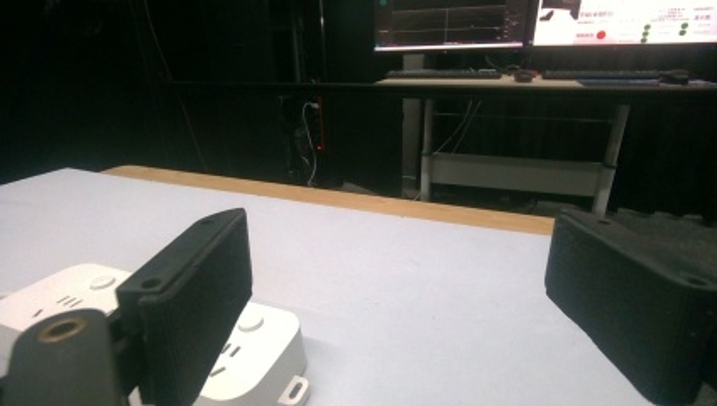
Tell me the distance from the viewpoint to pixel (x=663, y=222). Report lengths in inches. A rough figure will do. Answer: 79 in.
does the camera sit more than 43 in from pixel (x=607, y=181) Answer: Yes.
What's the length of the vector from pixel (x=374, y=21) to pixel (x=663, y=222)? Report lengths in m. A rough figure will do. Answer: 1.88 m.
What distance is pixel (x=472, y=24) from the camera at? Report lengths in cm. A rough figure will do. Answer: 154 cm.
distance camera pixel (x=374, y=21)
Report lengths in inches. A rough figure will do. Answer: 65 in.
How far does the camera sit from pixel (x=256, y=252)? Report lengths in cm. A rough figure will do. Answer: 36 cm.
